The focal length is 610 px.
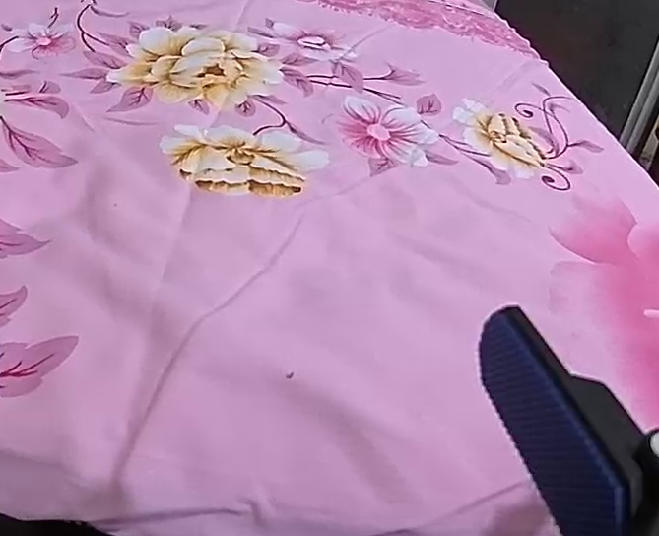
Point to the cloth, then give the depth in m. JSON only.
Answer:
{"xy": [199, 231], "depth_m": 0.296}

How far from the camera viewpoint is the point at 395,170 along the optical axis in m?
0.391

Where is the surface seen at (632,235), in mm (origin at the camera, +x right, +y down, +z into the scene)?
(220, -14, 399)

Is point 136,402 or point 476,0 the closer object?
point 136,402

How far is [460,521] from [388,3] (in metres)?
0.639

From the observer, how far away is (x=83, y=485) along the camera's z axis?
0.187 m

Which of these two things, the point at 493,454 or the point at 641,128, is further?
the point at 641,128

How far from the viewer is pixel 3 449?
0.184 metres

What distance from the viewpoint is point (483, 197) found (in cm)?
39.3

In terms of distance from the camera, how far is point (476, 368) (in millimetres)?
264

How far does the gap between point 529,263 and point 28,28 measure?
0.428 m

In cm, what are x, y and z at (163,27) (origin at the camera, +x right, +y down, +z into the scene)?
(-14.4, -20.9, 48.6)

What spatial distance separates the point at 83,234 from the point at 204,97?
17.5 cm

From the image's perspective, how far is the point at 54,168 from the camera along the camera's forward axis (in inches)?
12.12

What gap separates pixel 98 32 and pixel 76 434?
379 millimetres

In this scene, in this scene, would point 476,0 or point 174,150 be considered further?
point 476,0

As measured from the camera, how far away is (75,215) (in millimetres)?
283

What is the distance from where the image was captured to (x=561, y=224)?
38.8 centimetres
